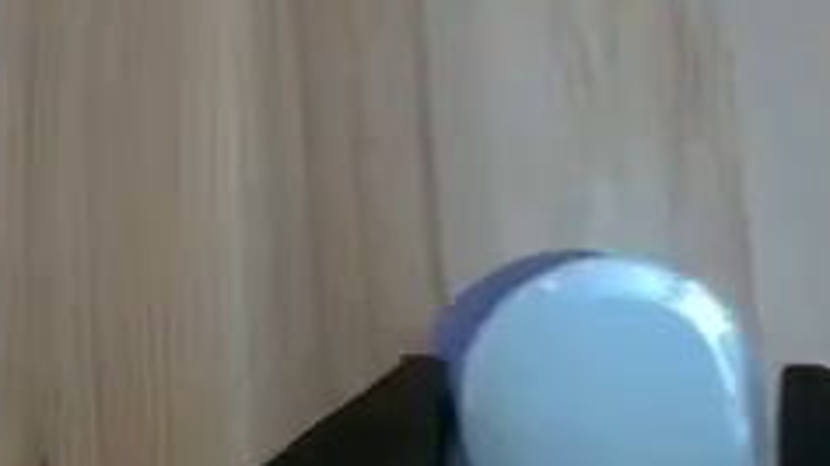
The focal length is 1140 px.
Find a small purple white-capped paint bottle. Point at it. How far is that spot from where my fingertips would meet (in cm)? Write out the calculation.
Where the fingertips would meet: pixel (624, 408), depth ~ 10.9 cm
Small purple white-capped paint bottle: pixel (597, 418), depth ~ 9.4 cm
Forward = object depth - fingertip depth = 9.4 - 10.9 = -1.5 cm
Right of the fingertips ~ -0.4 cm
Down from the fingertips ~ -0.2 cm
Distance = sqrt(forward**2 + right**2 + down**2) = sqrt((-1.5)**2 + (-0.4)**2 + (-0.2)**2) = 1.6 cm
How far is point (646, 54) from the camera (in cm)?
20.5
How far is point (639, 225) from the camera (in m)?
0.200
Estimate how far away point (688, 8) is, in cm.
20.7
